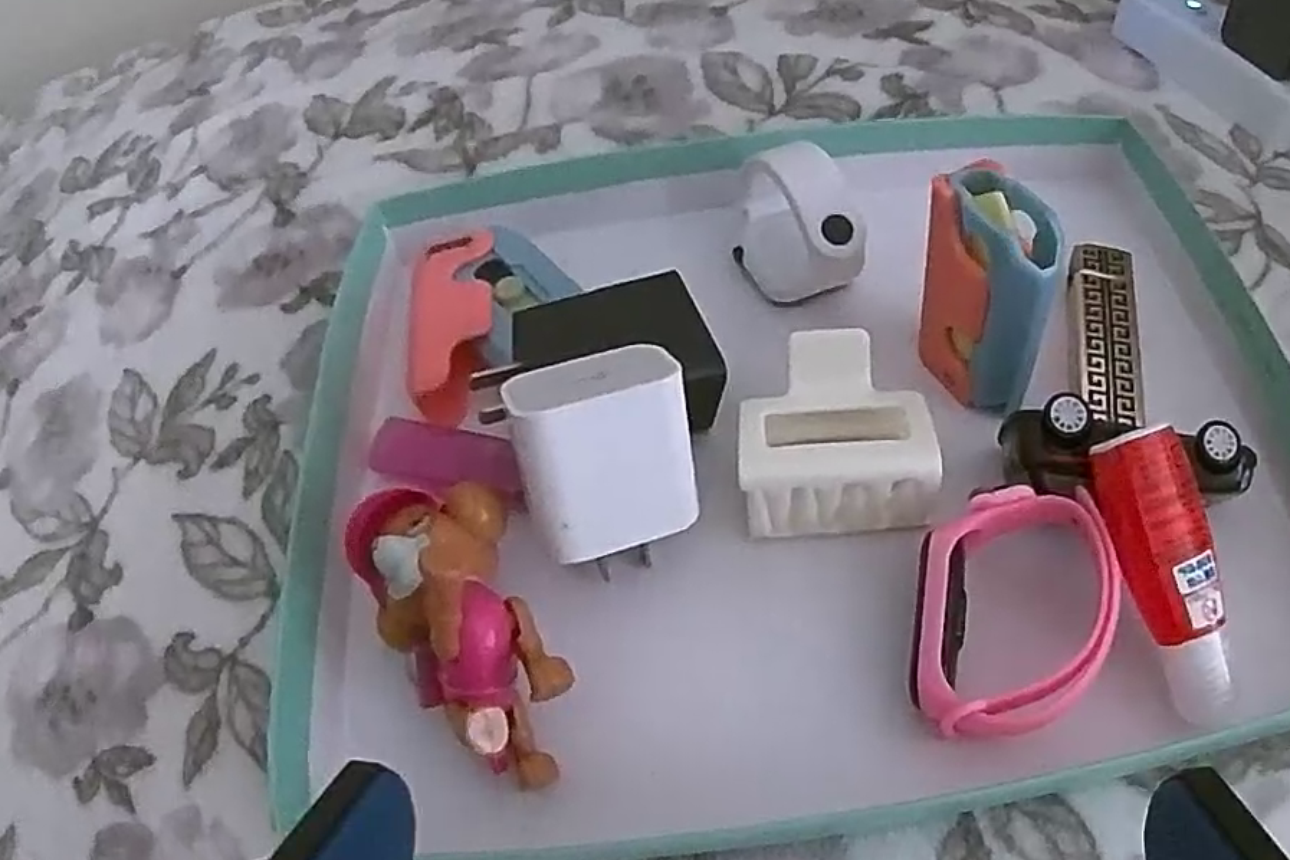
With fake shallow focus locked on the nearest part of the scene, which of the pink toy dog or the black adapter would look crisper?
the pink toy dog
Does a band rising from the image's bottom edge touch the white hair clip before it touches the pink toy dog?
no
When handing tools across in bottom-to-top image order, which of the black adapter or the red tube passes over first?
the red tube
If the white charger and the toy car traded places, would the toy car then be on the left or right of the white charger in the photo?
left
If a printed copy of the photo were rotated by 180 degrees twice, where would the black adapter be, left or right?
right
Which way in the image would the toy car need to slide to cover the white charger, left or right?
left
